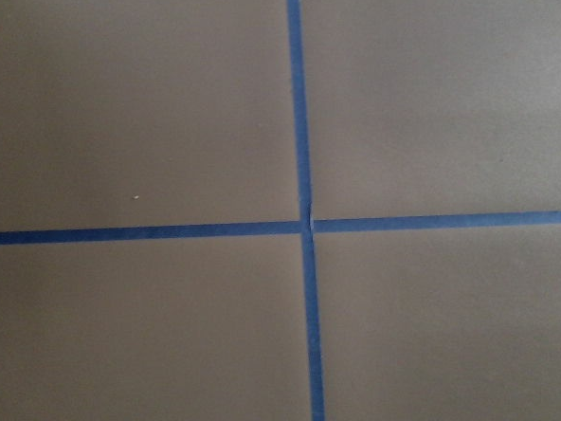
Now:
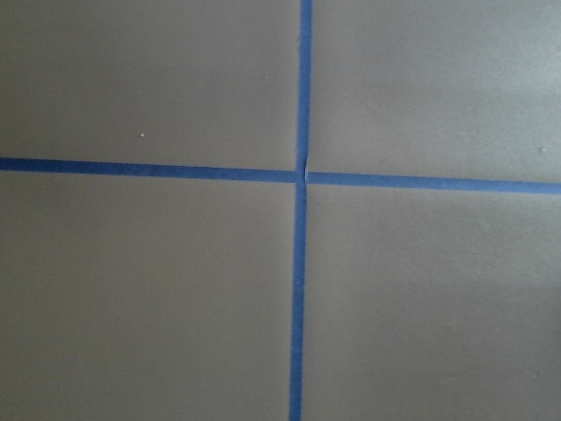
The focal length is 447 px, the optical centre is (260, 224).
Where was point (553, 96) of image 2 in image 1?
out of view
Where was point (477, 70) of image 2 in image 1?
[493, 92]
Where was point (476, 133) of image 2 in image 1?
[499, 161]
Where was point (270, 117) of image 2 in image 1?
[268, 165]
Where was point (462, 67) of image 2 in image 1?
[477, 90]
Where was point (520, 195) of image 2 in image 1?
[558, 226]
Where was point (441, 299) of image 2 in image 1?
[475, 349]
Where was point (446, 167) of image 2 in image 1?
[469, 201]
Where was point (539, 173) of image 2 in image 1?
out of view
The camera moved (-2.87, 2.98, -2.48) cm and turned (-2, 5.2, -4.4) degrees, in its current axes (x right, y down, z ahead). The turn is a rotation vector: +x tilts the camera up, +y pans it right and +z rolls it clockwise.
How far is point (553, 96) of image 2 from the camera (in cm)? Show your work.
Match in image 1: out of view, so can't triangulate
Depth ≈ 38.3 cm
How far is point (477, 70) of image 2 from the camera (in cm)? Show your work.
Match in image 1: (493, 92)
Lens distortion: small
Corrected for the turn = (493, 92) rotated by (2, -5.2, 4.4) degrees = (455, 97)
Shift in y = 97 − 70 = 27 px
Pixels from centre = 97 − 224 = -127 px
Depth = (focal length × move down − pixels from centre × move ahead) / shift = (447 × 2.98 − (-127) × (-2.48)) / 27 = (1332.06 − 314.96) / 27 = 1017.1 / 27 = 37.7 cm
